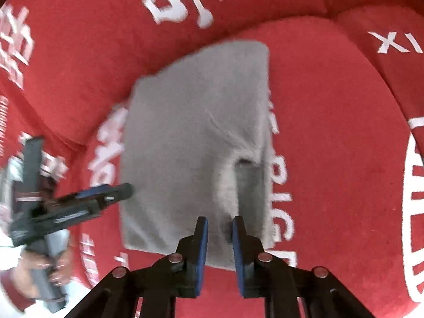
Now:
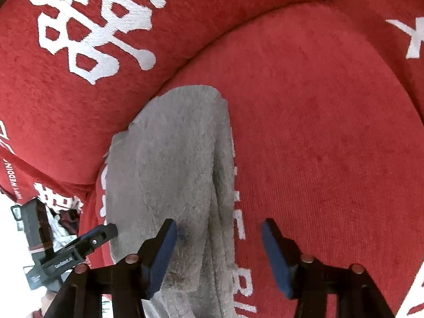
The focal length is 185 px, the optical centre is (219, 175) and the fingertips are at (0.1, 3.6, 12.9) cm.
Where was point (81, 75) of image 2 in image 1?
[151, 12]
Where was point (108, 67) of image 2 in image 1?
[177, 13]
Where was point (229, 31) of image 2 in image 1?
[262, 23]
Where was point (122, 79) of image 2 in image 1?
[180, 28]
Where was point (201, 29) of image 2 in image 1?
[248, 14]
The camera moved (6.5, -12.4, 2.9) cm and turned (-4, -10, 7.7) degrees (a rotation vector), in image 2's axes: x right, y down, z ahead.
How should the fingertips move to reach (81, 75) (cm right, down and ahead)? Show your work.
Same point in image 1: (151, 12)
Lens distortion: too large to triangulate
Depth ≈ 15.2 cm
Right of the camera ≈ -16.7 cm
Down from the camera ≈ -12.1 cm
From the fingertips = (right, down, depth) - fingertips = (-16.7, -12.1, 15.2) - (0.1, 3.6, 12.9) = (-16.8, -15.7, 2.3) cm
Would closing now pinch that exact spot? no
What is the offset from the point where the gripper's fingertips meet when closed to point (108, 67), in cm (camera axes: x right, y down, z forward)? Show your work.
Same point in image 1: (177, 13)
Lens distortion: large, but it has little effect on this depth
Corrected for the turn = (177, 13) rotated by (4, 10, -7.7) degrees = (186, 0)
Disparity in x = 186 - 108 = 78 px
Pixels from centre = 186 - 219 = -33 px
Depth = (focal length · move right - pixels from centre · move ahead) / disparity = (185 · 6.5 - (-33) · 2.9) / 78 = (1202.5 - (-95.7)) / 78 = 1298.2 / 78 = 16.6 cm
Right of the camera ≈ -13.4 cm
Down from the camera ≈ -13.1 cm
From the fingertips = (right, down, depth) - fingertips = (-13.4, -13.1, 16.6) - (0.1, 3.6, 12.9) = (-13.5, -16.7, 3.7) cm
Would closing now pinch that exact spot? no
